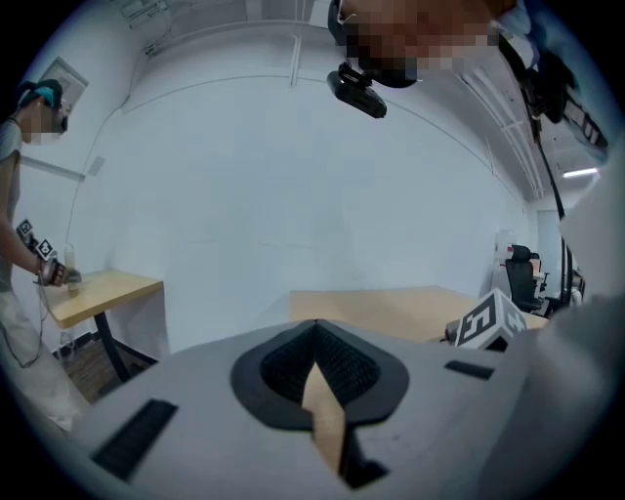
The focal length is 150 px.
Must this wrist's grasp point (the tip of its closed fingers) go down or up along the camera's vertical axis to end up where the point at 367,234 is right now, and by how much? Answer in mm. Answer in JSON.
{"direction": "up", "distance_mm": 132}

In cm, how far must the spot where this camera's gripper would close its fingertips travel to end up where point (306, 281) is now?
60.6

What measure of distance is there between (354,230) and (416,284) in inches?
21.00

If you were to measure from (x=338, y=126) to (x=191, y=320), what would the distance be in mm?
1300

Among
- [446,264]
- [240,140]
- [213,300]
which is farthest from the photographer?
[446,264]

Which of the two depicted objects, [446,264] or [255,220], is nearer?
[255,220]

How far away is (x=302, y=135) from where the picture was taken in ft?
1.978

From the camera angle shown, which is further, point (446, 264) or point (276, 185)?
point (446, 264)

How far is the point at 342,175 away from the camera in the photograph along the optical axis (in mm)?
661

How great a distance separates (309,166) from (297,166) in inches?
2.15

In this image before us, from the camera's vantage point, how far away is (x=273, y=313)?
2.304 feet

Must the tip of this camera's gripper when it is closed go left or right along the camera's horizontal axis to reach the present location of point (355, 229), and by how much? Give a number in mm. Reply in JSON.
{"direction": "right", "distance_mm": 203}

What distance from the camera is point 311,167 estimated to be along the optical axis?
637 millimetres

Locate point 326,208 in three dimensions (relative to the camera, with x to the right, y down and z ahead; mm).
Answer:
(63, -197, 676)

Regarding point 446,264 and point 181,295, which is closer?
point 181,295

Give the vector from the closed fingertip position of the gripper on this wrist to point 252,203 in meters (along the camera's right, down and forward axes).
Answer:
(-0.285, -0.267, 0.517)

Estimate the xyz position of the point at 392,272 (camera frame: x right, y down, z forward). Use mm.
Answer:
(443, 128, 767)

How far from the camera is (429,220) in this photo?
75.3cm

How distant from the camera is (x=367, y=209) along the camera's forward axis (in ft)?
2.302

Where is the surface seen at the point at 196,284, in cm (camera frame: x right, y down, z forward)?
(-59.5, 17.6, 62.8)

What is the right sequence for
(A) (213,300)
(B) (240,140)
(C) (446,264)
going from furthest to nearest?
(C) (446,264), (A) (213,300), (B) (240,140)

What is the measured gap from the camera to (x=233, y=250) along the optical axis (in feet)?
2.111

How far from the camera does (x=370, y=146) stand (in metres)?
0.655

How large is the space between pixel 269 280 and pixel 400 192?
83.7cm

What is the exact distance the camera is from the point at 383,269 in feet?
2.480

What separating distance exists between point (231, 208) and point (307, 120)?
568 mm

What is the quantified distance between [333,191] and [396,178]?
1.260 ft
